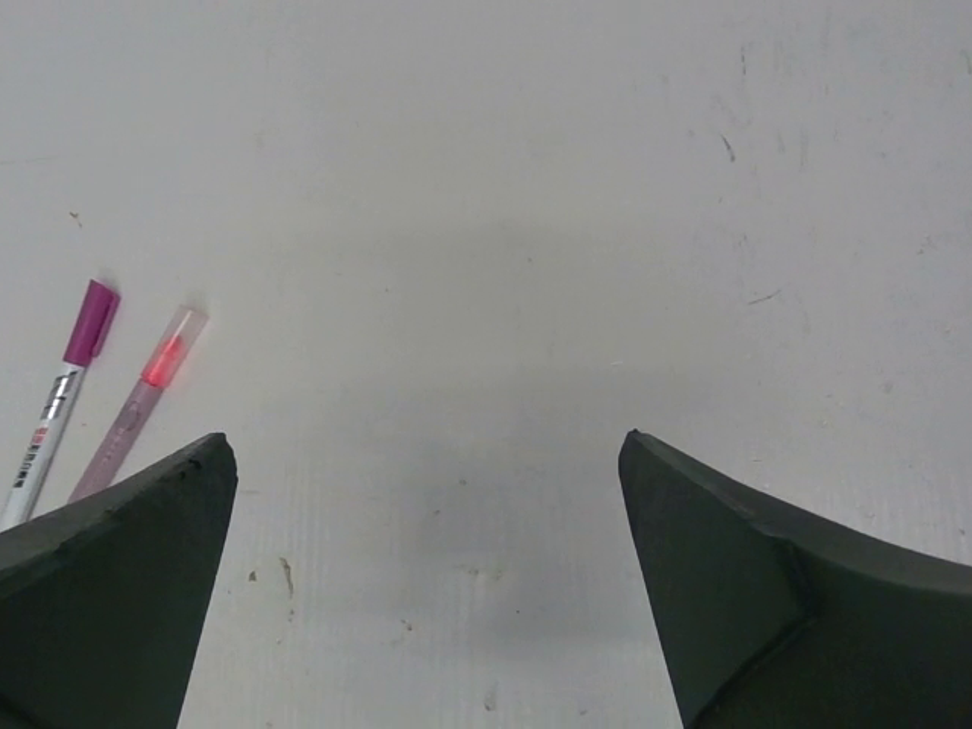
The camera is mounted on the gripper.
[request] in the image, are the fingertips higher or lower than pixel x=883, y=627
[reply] Higher.
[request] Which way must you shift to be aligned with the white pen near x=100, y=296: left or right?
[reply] Left.
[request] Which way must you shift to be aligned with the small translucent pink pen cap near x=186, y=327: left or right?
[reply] Left.
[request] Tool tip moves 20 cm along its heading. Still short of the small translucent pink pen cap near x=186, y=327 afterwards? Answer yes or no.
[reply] No.
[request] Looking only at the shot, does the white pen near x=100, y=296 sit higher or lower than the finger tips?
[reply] Higher.
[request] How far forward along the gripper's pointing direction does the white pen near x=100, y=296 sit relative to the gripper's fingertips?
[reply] 5.8 in.
